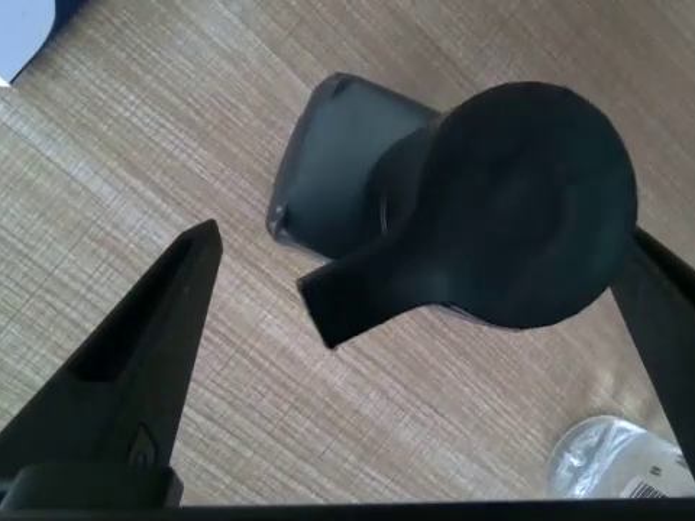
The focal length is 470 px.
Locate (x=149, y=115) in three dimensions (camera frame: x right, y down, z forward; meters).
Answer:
(-0.072, -0.053, 0.175)

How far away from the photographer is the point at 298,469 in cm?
19.4

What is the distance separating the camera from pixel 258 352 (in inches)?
7.39

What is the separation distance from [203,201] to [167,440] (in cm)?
10.9

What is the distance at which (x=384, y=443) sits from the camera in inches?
7.87

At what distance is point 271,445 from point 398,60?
0.164 meters

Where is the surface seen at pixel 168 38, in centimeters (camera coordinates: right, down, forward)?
(-6.5, -8.2, 17.5)

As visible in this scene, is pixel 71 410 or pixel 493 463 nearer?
pixel 71 410

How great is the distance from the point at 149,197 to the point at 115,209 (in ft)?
0.042

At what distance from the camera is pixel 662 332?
0.302 ft

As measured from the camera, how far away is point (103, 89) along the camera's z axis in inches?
6.78

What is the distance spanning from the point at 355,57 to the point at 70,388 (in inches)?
6.25

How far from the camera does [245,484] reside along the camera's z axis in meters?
0.191

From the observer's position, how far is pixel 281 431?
0.192 meters

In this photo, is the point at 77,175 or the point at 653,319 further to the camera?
the point at 77,175

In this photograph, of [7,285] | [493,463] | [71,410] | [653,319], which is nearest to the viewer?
[71,410]

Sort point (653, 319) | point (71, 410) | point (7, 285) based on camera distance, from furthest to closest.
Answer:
point (7, 285) > point (653, 319) > point (71, 410)

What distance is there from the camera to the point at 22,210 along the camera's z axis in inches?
6.71

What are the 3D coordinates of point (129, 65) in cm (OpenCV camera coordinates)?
(-7.9, -7.1, 17.3)

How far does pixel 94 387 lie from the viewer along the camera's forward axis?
0.073m

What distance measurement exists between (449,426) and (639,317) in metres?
0.122

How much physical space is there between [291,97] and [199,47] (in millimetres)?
38

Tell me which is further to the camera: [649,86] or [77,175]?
[649,86]
